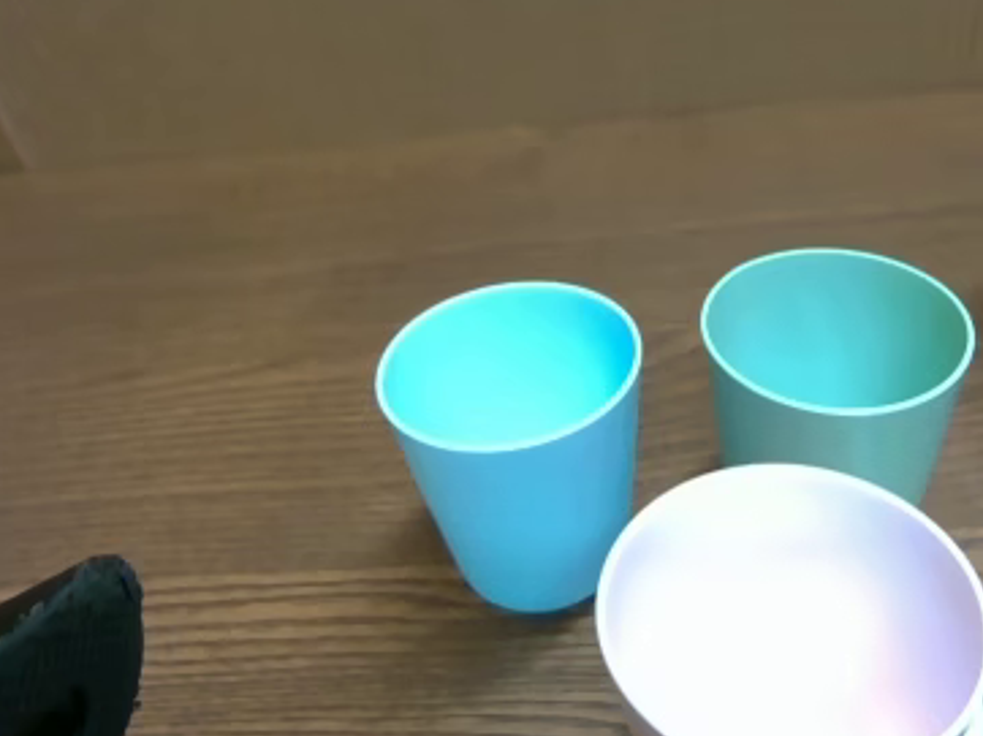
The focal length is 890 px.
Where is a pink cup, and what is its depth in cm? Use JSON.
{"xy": [791, 601], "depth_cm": 21.9}
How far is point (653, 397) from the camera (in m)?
0.358
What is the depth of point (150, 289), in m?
0.470
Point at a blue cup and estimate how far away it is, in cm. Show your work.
Location: (509, 368)
Edges: (509, 283), (509, 609)
Span in pixels = 609 - 283 = 326 px
True span: about 10.1 cm
Distance from the camera = focal length * true span / span in pixels = 890 * 10.1 / 326 = 27.6 cm
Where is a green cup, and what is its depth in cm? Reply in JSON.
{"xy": [840, 338], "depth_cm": 29.4}
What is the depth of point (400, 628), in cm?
27.8
